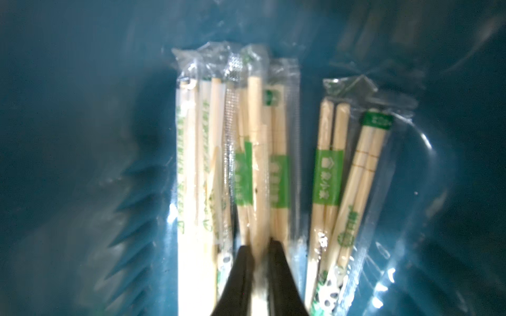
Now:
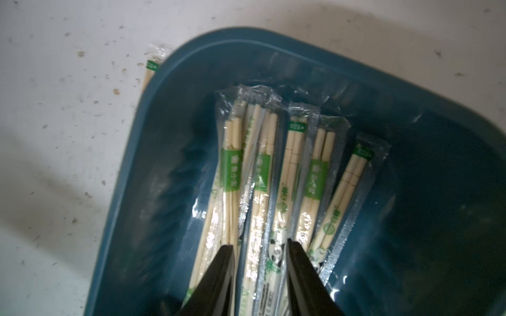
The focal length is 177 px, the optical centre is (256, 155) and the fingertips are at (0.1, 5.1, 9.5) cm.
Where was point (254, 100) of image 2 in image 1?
[206, 73]
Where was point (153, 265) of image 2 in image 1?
out of view
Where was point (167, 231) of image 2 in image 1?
[136, 281]
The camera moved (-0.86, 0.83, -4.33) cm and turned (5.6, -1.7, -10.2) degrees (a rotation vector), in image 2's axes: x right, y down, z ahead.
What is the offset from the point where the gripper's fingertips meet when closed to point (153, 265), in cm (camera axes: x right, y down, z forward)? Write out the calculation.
Same point in image 1: out of view, so can't triangulate
Depth by eye ≈ 13.7 cm
Right of the camera ≈ -8.0 cm
Down from the camera ≈ 8.0 cm
From the fingertips = (right, down, depth) - fingertips = (-8.0, 8.0, 13.7) - (0.1, 5.1, 9.5) = (-8.1, 2.9, 4.2) cm
Between the fingers? no
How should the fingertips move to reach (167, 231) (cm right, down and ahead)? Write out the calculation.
Same point in image 1: (136, 281)
Lens distortion: small
Corrected for the turn = (136, 281) rotated by (-5.6, 1.7, 10.2) degrees = (112, 281)
Shift in x = 112 - 167 = -55 px
Pixels from centre = 112 - 256 = -144 px
Depth = (focal length · move right - pixels from centre · move ahead) / shift = (177 · (-0.86) - (-144) · (-4.33)) / (-55) = (-152.22 - 623.52) / (-55) = -775.74 / (-55) = 14.1 cm
Right of the camera ≈ -7.1 cm
Down from the camera ≈ 5.7 cm
From the fingertips = (right, down, depth) - fingertips = (-7.1, 5.7, 14.1) - (0.1, 5.1, 9.5) = (-7.2, 0.6, 4.6) cm
Between the fingers? no
